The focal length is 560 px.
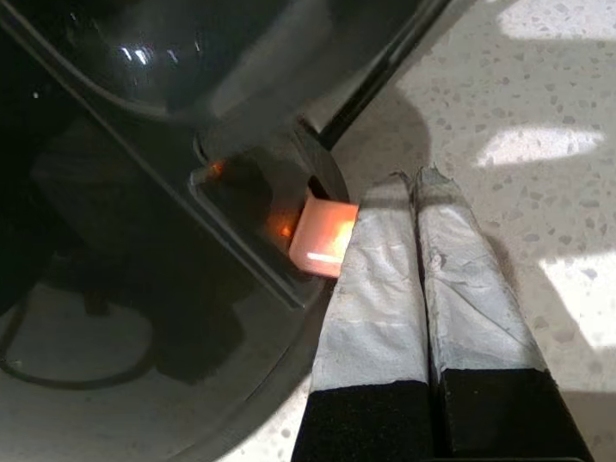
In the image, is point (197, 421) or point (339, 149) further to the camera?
point (339, 149)

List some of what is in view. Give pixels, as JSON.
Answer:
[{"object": "kettle", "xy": [23, 120]}, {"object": "glowing orange switch", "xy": [323, 237]}]

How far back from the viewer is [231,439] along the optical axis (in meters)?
0.16

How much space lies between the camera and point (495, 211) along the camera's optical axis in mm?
173

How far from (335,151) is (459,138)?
46 mm

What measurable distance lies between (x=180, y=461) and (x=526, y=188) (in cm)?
13.0

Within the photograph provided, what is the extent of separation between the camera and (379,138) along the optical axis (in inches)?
8.01

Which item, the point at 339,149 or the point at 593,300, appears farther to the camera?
the point at 339,149

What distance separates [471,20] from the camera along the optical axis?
0.22m

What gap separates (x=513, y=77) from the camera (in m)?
0.20

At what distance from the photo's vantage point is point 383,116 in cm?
20.9

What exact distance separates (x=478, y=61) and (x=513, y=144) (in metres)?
0.04

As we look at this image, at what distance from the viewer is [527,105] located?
7.45 inches

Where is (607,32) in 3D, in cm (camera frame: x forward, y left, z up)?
(19.3, -11.0, 7.3)

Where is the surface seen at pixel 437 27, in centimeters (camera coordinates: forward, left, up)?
(22.5, -5.4, 8.4)

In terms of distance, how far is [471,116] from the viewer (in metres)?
0.20

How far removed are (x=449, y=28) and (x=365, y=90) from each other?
5.1cm
